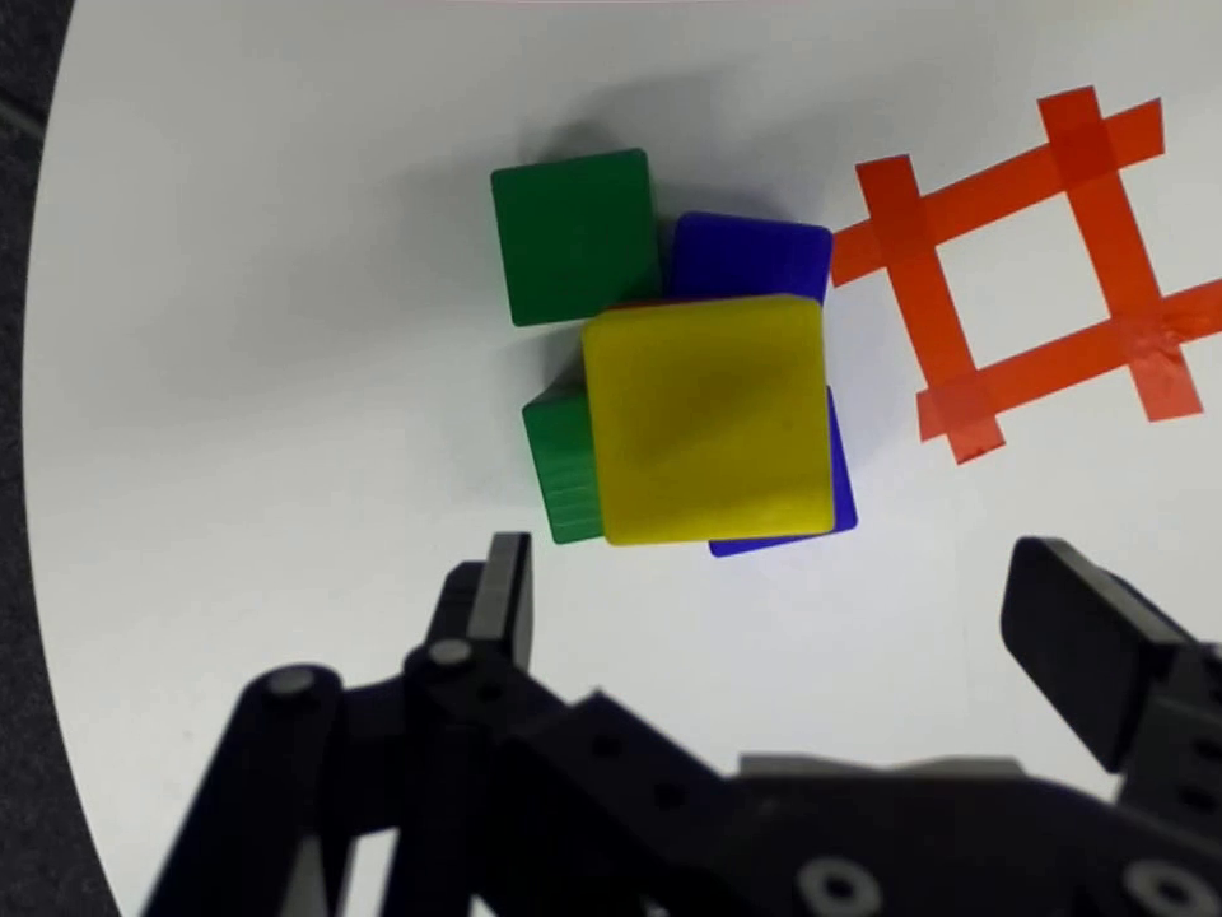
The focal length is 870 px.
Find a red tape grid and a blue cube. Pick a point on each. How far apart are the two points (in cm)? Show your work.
Red tape grid: at (1092, 148), depth ≈ 30.1 cm
Blue cube: at (741, 256), depth ≈ 27.2 cm
Difference across the image ≈ 13.4 cm
Depth difference = 30.1 - 27.2 = 2.9 cm
Straight-line distance = √(difference across the image² + depth difference²) = √(13.4² + 2.9²) = 13.7 cm
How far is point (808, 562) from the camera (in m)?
0.34
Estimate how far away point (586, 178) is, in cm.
27.1
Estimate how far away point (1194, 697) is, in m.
0.11
